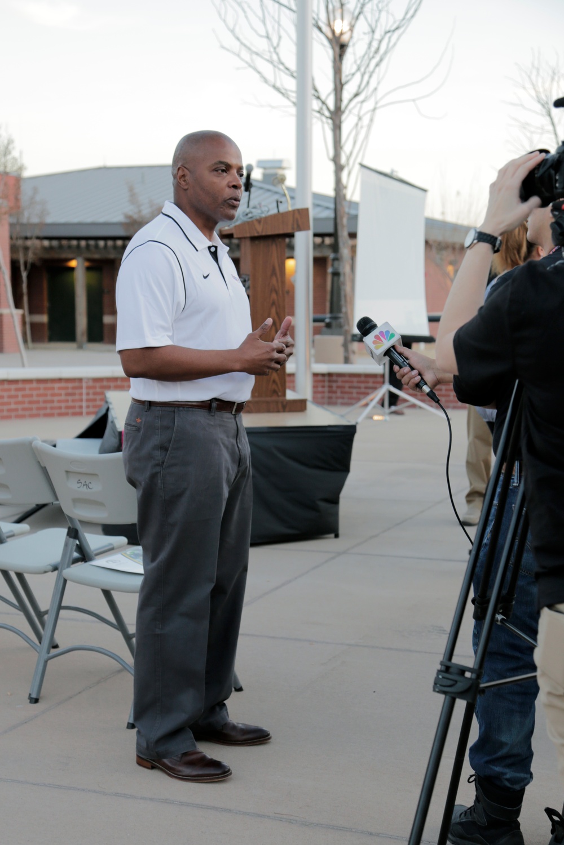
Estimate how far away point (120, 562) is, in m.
3.744
